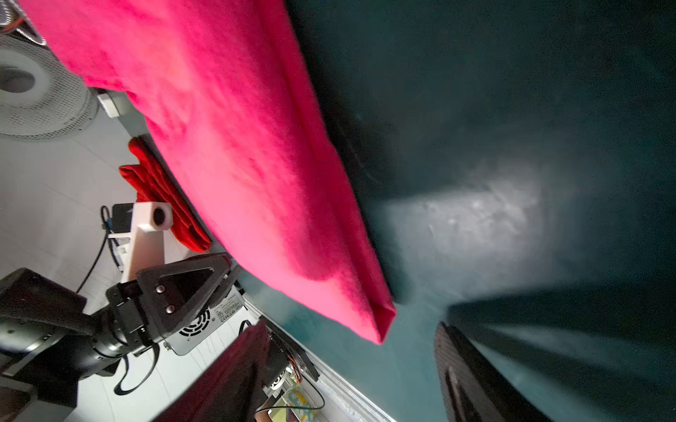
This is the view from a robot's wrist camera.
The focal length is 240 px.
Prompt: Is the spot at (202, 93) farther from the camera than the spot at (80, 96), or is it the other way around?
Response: The spot at (80, 96), by depth.

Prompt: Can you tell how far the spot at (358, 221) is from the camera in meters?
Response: Roughly 0.099 metres from the viewpoint.

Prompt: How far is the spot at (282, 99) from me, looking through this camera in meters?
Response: Somewhere near 0.073 metres.

